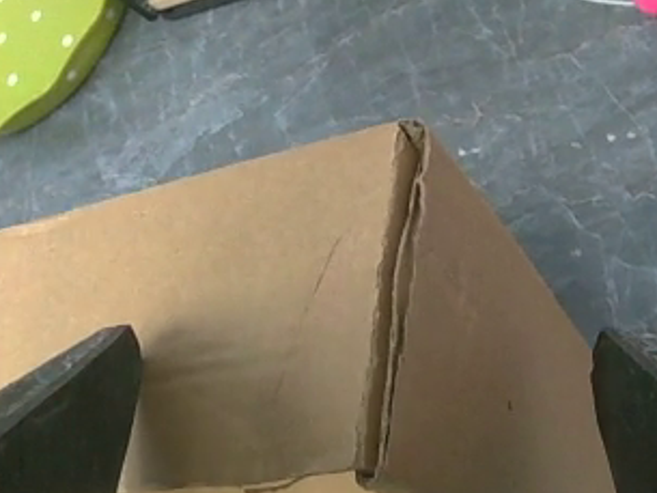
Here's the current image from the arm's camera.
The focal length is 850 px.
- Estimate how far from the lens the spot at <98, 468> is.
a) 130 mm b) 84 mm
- a)
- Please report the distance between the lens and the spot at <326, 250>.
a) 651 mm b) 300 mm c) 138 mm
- c)
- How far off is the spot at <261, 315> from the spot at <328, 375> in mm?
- 19 mm
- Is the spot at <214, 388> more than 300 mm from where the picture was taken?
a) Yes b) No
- b)
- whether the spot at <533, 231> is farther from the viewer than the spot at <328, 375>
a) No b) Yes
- b)
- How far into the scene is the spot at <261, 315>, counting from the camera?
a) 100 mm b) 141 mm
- b)
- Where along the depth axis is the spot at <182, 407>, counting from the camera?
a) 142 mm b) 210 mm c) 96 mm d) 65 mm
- a)
